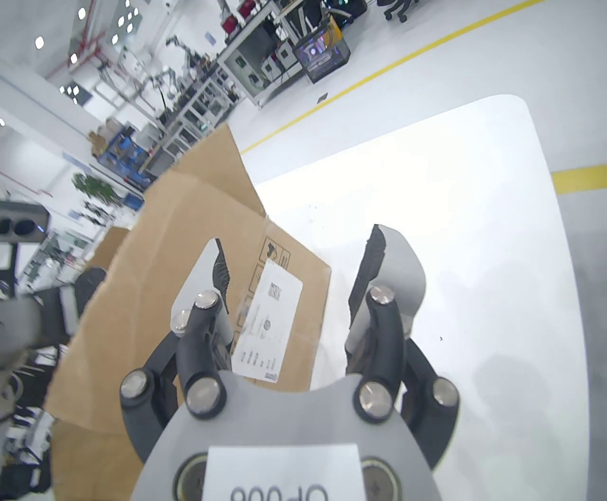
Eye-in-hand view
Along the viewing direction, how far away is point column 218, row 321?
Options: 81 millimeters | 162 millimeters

81 millimeters

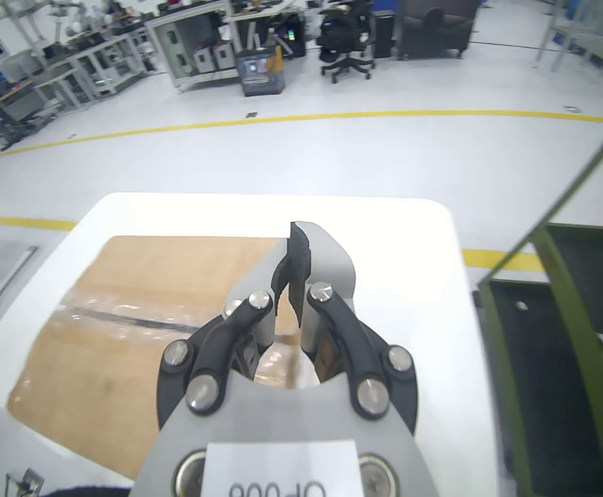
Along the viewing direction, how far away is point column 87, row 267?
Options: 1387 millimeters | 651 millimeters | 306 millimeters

306 millimeters

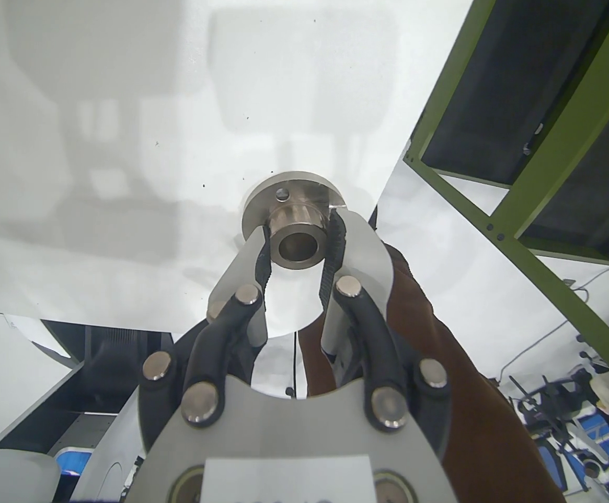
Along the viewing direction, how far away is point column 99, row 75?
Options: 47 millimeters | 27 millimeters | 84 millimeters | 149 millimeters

84 millimeters

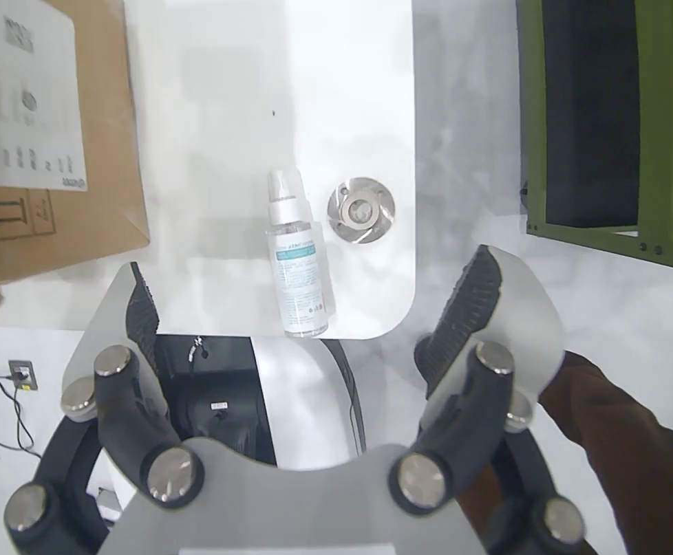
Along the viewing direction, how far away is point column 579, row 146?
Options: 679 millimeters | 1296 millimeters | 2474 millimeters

679 millimeters

